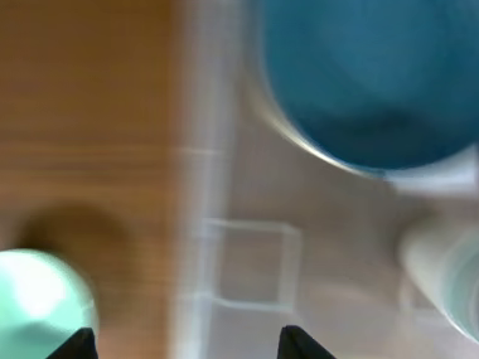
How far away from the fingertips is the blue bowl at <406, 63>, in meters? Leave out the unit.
0.317
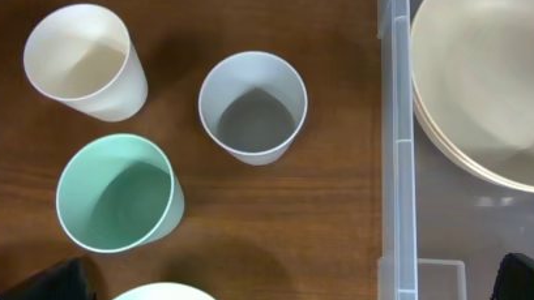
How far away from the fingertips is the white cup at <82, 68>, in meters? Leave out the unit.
0.330
